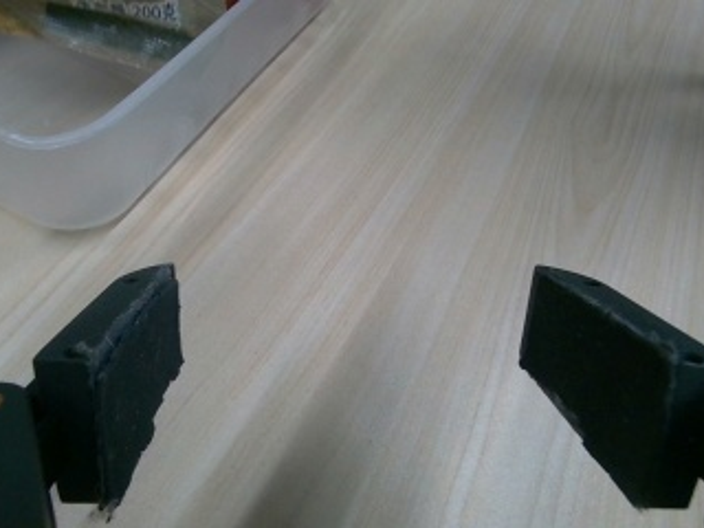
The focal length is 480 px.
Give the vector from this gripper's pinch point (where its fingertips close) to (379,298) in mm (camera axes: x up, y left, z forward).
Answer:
(-5, -10, 58)

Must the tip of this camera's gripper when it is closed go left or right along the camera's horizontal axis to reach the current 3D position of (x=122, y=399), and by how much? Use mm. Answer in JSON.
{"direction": "left", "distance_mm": 32}

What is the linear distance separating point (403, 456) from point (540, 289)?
75 millimetres

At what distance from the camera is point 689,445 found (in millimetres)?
72

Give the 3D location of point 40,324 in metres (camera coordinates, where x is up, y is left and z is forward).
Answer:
(-0.019, 0.097, 0.140)

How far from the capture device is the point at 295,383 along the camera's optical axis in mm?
149

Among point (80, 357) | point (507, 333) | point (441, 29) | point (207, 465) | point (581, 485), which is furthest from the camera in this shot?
point (441, 29)

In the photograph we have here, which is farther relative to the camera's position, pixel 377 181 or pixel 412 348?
pixel 377 181

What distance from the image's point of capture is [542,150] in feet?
0.777

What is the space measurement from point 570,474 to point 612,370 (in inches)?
3.58

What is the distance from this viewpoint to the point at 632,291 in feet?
0.656

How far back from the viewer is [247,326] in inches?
6.12

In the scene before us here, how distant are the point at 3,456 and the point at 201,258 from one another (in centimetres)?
12.2

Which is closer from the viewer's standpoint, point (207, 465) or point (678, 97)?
point (207, 465)

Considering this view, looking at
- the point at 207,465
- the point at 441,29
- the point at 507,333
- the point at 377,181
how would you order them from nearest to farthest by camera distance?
1. the point at 207,465
2. the point at 507,333
3. the point at 377,181
4. the point at 441,29

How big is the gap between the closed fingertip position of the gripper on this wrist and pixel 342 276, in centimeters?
6.0

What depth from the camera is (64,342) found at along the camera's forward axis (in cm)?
6.0

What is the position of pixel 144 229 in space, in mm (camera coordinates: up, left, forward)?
(12, 75, 166)

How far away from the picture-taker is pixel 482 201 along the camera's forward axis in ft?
0.687

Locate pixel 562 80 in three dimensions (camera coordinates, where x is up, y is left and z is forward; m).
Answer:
(0.102, -0.115, 0.274)

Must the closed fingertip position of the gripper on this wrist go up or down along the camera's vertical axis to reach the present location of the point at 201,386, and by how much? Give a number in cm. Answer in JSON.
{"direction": "down", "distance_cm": 3.0}

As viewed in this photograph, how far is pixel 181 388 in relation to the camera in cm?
14.0

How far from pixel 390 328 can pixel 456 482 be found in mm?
51

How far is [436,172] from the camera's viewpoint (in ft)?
0.699

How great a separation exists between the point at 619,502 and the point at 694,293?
100 mm

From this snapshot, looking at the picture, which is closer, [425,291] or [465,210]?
[425,291]

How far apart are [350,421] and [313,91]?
0.503 feet
